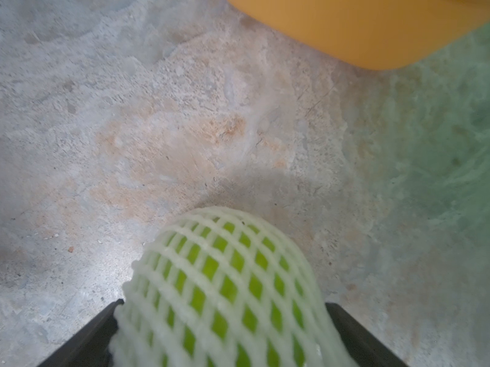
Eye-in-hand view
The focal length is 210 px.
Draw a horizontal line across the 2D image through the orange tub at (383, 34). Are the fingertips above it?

No.

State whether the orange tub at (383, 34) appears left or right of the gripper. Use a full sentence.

In the photo, the orange tub at (383, 34) is found to the right of the gripper.

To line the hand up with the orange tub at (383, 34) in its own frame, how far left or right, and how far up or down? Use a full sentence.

Move the gripper 0.068 m to the right and 0.106 m up.

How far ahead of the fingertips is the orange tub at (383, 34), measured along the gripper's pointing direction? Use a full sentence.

Ignoring sideways offset, the orange tub at (383, 34) is ahead of the fingertips along the approach axis by 0.045 m.

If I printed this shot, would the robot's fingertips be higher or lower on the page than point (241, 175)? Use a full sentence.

In the shot, the robot's fingertips appear lower than point (241, 175).

